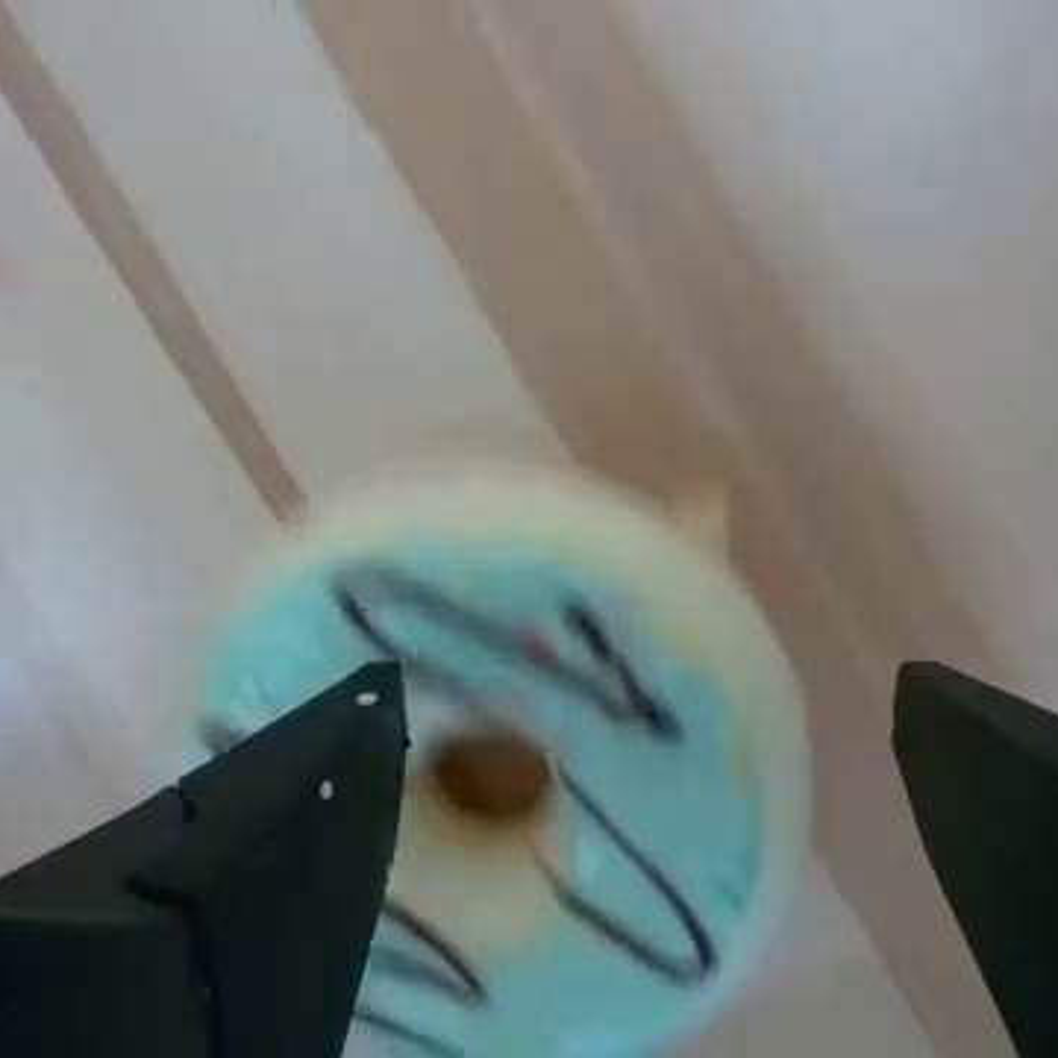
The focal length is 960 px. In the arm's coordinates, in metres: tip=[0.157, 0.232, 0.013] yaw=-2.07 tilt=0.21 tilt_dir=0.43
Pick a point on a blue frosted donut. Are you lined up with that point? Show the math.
Blue frosted donut: at (498, 780)
Where the gripper would land: (654, 698)
Error right in the image ≈ -0.018 m
Error up in the image ≈ -0.012 m
Image right, in the arm's axes = (cos(yaw), sin(yaw)) = (cos(-2.07), sin(-2.07)) = (-0.479, -0.878)
Image up, in the arm's axes = (-sin(yaw), cos(yaw)) = (0.878, -0.479)
Move = error right * image right + error up * image up = -0.018 * (-0.479, -0.878) + (-0.012) * (0.878, -0.479) = (-0.002, 0.022) m
Goal = tip + move = (0.157, 0.232) + (-0.002, 0.022) = (0.155, 0.254) m
Distance to move = sqrt((-0.002)^2 + 0.022^2) = 0.022 m
Lined up (within 0.02 m)? 0.022 >= 0.02, so no
